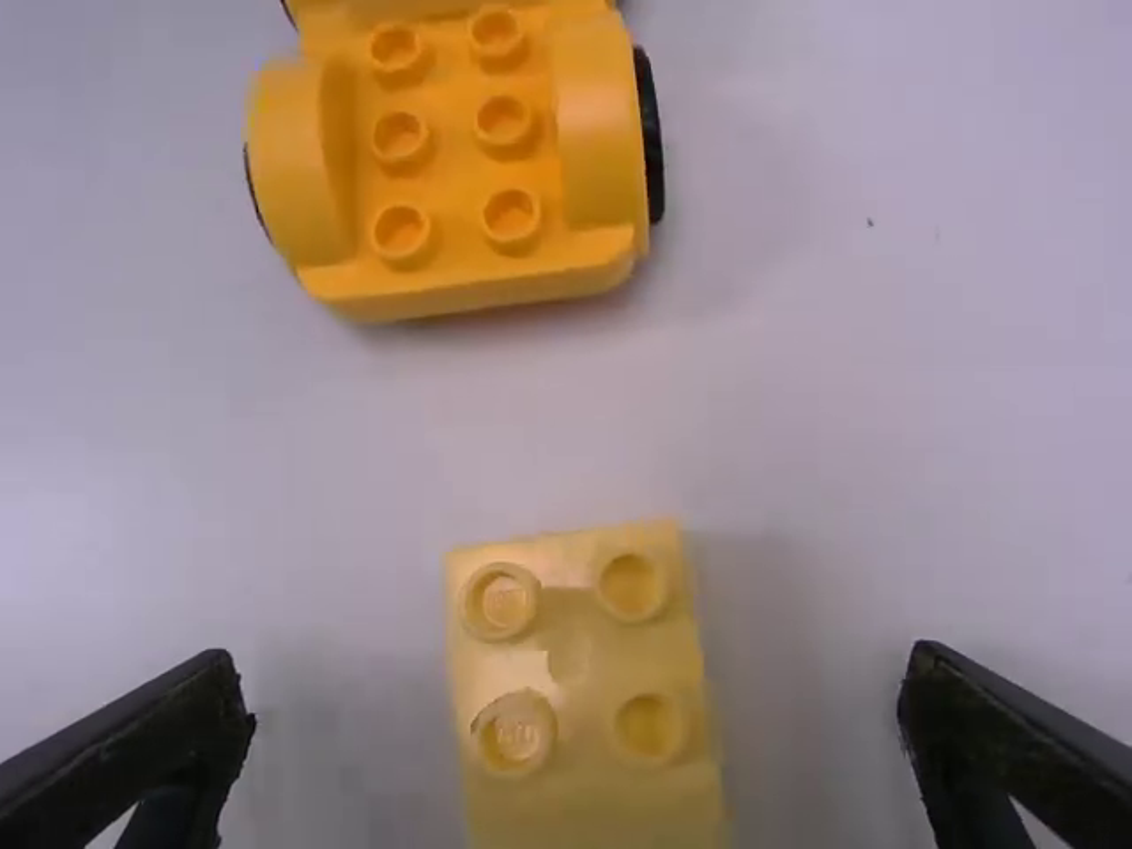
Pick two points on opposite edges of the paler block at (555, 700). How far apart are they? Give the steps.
True size ≈ 3.1 cm
Edge pixels: (453, 714), (705, 681)
Size in the image = sqrt((705 - 453)^2 + (714 - 681)^2) = 254 px
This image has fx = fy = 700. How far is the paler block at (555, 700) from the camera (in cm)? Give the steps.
Depth = focal length * true size / size in the image = 700 * 3.1 / 254 = 8.5 cm
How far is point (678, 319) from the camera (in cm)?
11.6
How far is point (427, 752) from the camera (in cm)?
10.5
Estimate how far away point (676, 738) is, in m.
0.08
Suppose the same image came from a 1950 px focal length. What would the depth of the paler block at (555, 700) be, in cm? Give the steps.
Depth = focal length * true size / size in the image = 1950 * 3.1 / 254 = 23.8 cm
